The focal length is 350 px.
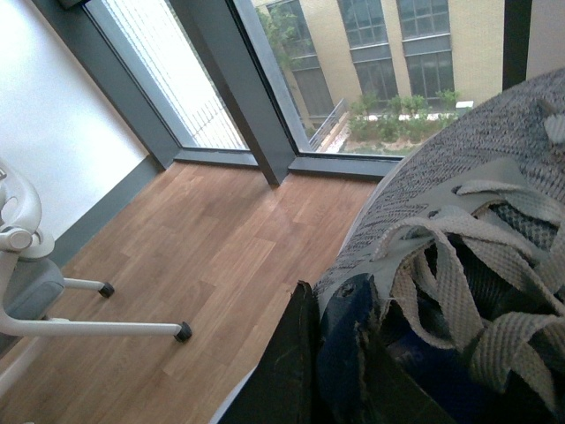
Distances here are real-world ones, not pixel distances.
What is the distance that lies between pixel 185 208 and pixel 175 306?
1.821 feet

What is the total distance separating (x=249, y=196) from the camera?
57.96 inches

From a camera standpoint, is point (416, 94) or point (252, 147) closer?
point (416, 94)

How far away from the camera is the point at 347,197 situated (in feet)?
4.013

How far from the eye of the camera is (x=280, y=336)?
74 millimetres

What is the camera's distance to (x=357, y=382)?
0.207 ft

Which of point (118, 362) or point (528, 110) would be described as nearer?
point (528, 110)

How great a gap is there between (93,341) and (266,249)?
2.186ft

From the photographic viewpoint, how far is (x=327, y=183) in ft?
4.345

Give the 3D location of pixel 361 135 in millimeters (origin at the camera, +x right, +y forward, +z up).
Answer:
(291, 1291, 298)

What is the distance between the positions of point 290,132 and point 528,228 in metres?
1.366

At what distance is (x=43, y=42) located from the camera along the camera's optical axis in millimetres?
1450

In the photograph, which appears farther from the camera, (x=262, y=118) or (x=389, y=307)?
(x=262, y=118)

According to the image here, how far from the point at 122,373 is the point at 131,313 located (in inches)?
8.69

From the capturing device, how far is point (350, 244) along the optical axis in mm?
122

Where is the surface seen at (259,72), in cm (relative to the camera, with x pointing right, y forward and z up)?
(-8.2, 125.5, 51.4)

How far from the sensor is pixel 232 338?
3.227 ft

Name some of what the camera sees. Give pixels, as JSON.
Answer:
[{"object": "window", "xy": [371, 71]}]
